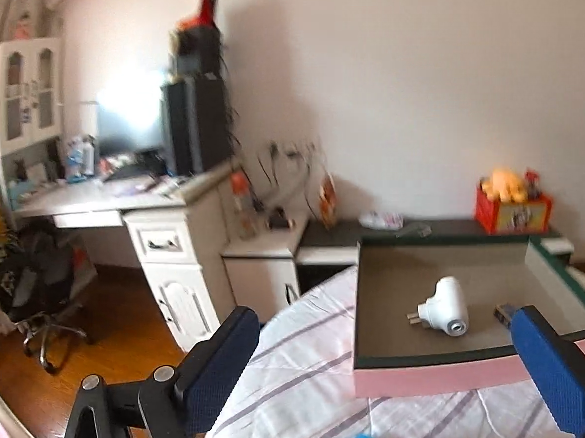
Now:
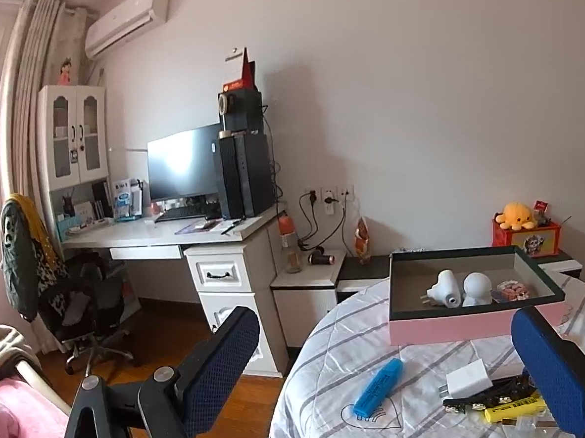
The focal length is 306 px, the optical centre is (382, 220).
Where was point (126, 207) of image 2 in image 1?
[78, 166]
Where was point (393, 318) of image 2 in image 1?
[359, 361]
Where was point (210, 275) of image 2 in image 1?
[152, 244]
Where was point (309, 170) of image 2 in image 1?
[270, 120]
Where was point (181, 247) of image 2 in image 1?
[121, 213]
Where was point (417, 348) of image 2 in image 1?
[398, 407]
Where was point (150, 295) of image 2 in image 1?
[105, 261]
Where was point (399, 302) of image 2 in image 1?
[369, 321]
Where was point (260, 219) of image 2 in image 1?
[209, 177]
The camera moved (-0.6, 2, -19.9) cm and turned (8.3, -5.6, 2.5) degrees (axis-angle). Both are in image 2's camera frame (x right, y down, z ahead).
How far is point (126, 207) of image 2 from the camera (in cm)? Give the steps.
Match in image 1: (78, 166)
Lens distortion: too large to triangulate
Depth ≈ 150.7 cm
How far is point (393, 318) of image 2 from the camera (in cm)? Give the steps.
Match in image 1: (359, 361)
Lens distortion: too large to triangulate
Depth ≈ 42.0 cm
